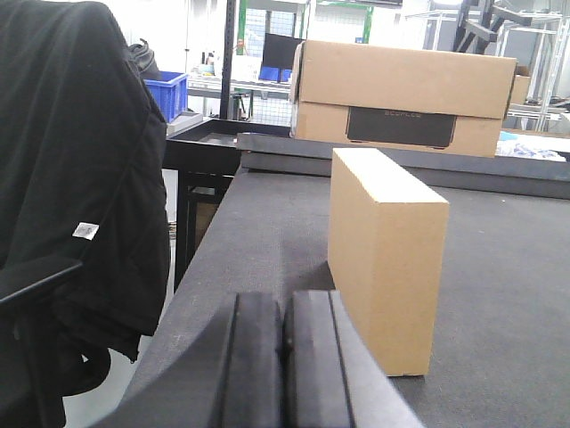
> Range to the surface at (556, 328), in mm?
Approx. 444 mm
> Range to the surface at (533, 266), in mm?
Approx. 599 mm
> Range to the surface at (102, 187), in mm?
Approx. 833 mm
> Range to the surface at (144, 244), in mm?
Approx. 882 mm
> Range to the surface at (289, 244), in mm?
Approx. 599 mm
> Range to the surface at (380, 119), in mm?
Approx. 980 mm
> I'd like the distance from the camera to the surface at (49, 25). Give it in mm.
Approx. 846 mm
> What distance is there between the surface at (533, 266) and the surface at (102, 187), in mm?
Approx. 726 mm
